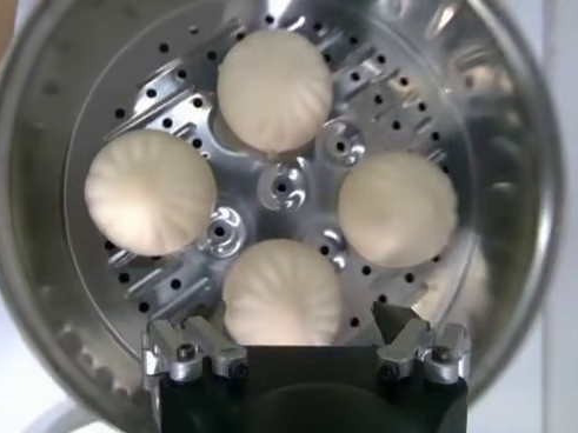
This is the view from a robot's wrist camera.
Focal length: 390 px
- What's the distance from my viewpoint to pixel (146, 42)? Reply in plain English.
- Roughly 259 millimeters.
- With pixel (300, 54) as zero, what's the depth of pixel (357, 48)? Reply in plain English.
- Close to 48 millimeters.
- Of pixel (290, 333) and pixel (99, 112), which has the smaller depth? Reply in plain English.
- That's pixel (290, 333).
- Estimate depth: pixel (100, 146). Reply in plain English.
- Approximately 250 millimeters.
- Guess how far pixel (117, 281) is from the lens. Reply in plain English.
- Estimated at 243 millimeters.
